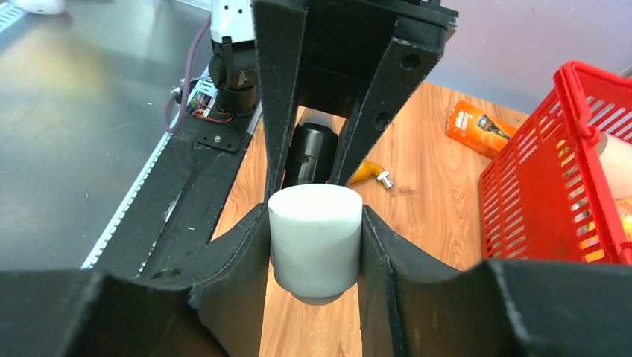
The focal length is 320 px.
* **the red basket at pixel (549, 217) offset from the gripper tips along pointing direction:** 12.6 cm
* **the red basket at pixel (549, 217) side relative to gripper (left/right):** right
